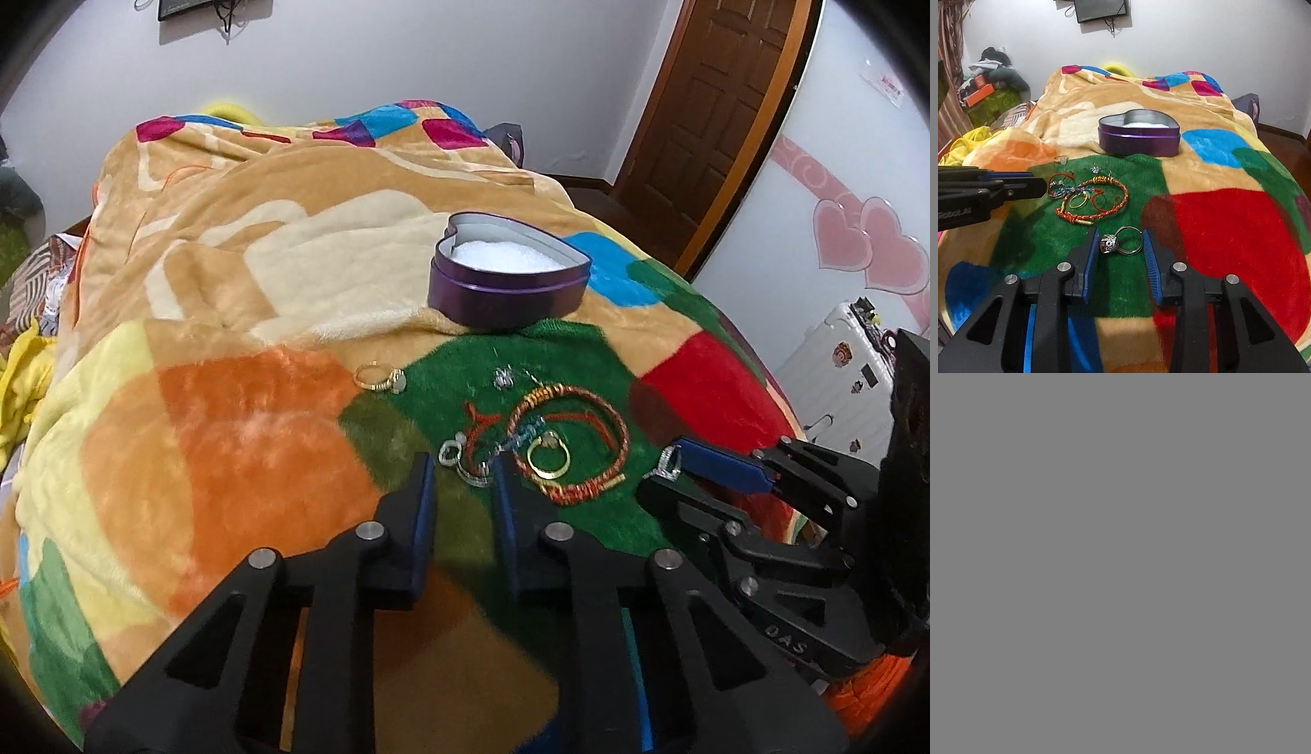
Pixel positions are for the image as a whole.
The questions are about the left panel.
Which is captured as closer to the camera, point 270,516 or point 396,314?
point 270,516

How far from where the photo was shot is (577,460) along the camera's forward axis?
15.3cm

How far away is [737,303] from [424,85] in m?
1.435

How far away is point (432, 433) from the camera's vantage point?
15.4 cm

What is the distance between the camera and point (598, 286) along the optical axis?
0.831 ft

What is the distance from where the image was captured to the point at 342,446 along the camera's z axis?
4.96 inches

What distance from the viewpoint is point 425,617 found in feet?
0.307

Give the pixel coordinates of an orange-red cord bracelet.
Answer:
(573,441)

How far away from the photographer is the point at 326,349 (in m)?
0.171

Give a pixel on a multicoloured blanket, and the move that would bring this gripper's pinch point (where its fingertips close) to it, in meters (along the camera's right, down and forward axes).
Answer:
(245, 418), offset (-0.089, -0.017, -0.006)

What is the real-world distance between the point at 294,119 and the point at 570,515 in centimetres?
149.1

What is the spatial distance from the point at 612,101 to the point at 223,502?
225.7 centimetres

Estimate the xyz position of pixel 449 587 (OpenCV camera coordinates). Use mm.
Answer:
(-5, 71, 104)

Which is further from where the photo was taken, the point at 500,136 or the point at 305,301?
the point at 500,136

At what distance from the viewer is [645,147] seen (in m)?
1.566

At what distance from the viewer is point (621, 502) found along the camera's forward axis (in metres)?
0.140

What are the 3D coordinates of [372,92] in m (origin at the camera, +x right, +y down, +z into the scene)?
(-0.361, -1.092, 1.030)

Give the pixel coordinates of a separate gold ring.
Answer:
(381, 379)

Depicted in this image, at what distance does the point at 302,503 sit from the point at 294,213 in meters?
0.242

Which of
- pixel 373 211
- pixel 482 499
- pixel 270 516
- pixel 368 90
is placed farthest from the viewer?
pixel 368 90

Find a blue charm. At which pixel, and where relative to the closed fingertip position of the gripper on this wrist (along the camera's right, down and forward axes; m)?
(529,431), offset (0.029, -0.008, 0.029)

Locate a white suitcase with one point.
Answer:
(837, 366)

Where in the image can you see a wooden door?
[716, 99]
